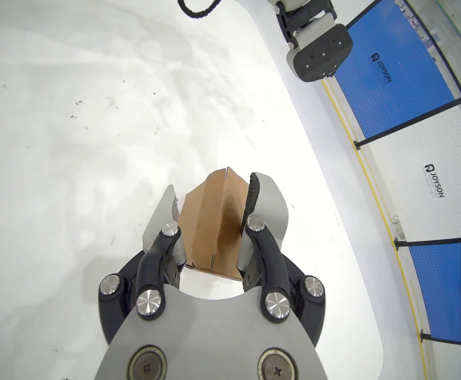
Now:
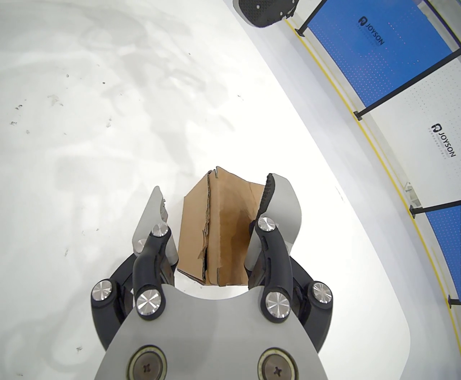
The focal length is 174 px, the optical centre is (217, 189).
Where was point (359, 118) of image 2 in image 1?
[358, 148]
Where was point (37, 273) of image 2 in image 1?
[83, 257]
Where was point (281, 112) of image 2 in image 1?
[296, 140]
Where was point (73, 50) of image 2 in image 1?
[129, 58]
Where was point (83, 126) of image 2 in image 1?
[134, 130]
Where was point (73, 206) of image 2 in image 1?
[121, 201]
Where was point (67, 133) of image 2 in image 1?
[121, 135]
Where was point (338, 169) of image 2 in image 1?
[332, 193]
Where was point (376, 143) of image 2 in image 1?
[371, 173]
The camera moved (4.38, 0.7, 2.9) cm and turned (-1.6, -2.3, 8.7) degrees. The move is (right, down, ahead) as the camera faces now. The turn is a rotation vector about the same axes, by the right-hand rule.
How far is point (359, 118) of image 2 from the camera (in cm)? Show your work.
Match in image 1: (358, 148)
Lens distortion: too large to triangulate
Depth ≈ 199.3 cm
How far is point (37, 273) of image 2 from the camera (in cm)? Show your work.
Match in image 1: (83, 257)
Lens distortion: too large to triangulate
Depth ≈ 14.2 cm
